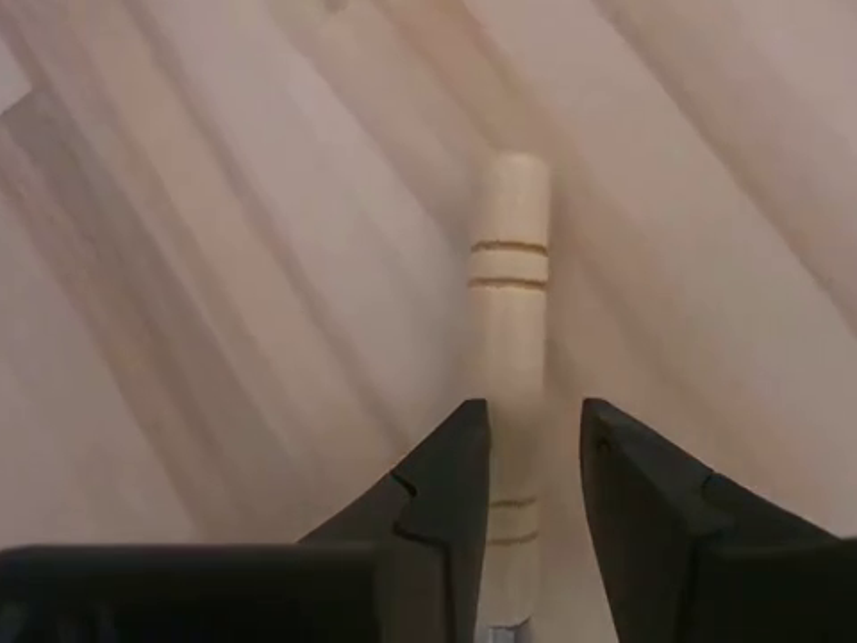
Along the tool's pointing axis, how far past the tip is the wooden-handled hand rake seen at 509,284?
approx. 9 millimeters

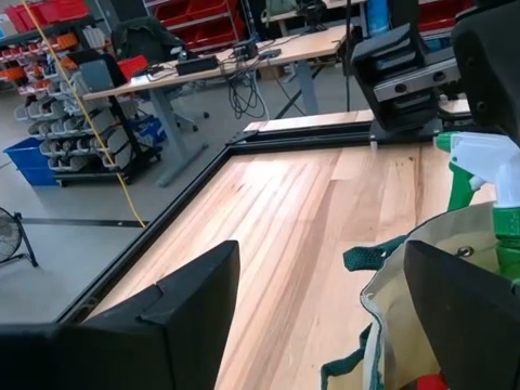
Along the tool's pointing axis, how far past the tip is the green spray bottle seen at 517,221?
approx. 85 millimeters

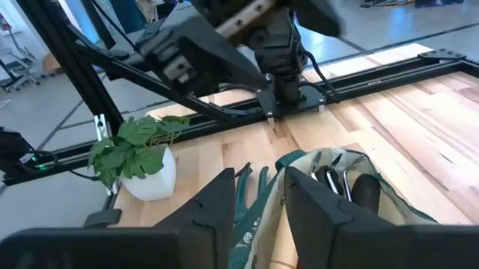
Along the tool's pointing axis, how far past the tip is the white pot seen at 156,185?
approx. 223 millimeters

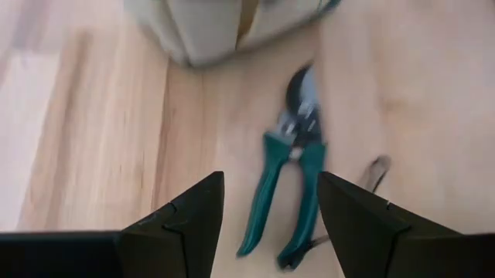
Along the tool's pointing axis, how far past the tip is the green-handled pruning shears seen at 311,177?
approx. 66 millimeters

